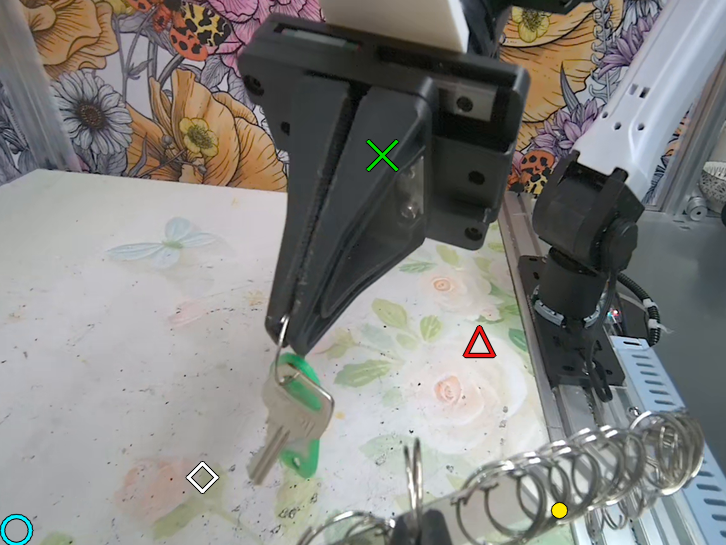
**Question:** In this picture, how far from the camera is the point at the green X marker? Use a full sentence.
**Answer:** From the viewpoint of this photo, the point at the green X marker is 133 mm away.

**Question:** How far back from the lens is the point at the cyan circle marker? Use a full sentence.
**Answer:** The z-distance from the camera to the point at the cyan circle marker is 284 mm.

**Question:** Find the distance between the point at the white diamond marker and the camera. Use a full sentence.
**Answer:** The point at the white diamond marker has a depth from the camera of 306 mm.

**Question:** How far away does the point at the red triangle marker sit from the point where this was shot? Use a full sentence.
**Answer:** In this image, the depth of the point at the red triangle marker is roughly 411 mm.

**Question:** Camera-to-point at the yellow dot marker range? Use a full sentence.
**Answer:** Relative to the camera, the point at the yellow dot marker sits at a depth of 99 mm.

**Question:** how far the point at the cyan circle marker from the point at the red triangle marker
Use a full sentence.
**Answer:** The distance separating the point at the cyan circle marker and the point at the red triangle marker is roughly 359 mm.

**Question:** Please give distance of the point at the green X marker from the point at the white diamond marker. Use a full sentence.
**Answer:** The straight-line distance between the point at the green X marker and the point at the white diamond marker is 266 mm.

